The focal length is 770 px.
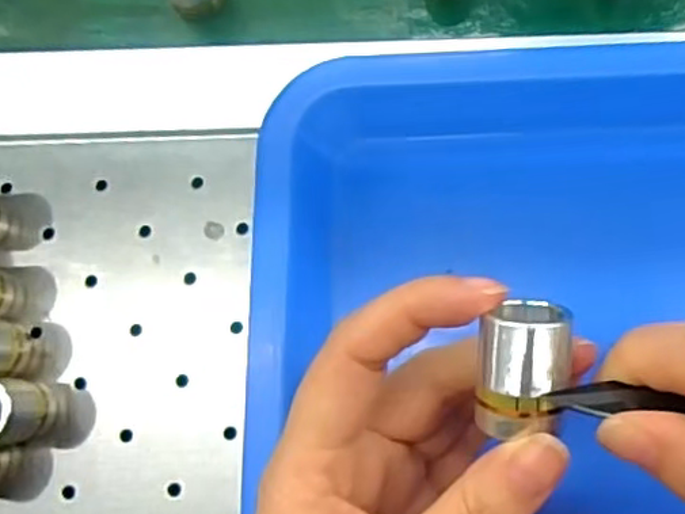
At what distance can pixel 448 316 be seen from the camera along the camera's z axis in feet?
0.62

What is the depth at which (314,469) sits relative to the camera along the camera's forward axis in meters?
0.20

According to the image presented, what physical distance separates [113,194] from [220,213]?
0.149ft

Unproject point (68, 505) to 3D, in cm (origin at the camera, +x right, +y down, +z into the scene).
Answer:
(-9.7, 9.0, 32.0)

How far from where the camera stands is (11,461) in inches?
12.89

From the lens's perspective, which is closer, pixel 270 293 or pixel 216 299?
pixel 270 293

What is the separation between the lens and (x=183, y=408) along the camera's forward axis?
0.32 meters

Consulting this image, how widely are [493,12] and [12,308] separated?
0.23 m

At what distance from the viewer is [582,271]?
1.005 ft

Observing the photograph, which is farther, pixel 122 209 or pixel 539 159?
pixel 122 209

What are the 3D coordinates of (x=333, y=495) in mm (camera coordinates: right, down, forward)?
(-1, 57, 197)

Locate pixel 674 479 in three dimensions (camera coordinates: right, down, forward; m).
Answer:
(0.074, 0.050, 0.166)

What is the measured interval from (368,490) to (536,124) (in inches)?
6.59

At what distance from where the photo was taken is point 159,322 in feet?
1.07

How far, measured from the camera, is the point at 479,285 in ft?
0.61

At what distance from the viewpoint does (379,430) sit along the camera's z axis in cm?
21.3

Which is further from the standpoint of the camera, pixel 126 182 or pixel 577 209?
pixel 126 182

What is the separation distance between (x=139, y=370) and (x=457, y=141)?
0.499 ft

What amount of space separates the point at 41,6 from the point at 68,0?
0.01 meters

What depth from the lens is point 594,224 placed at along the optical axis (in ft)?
1.00

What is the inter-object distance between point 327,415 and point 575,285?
149mm
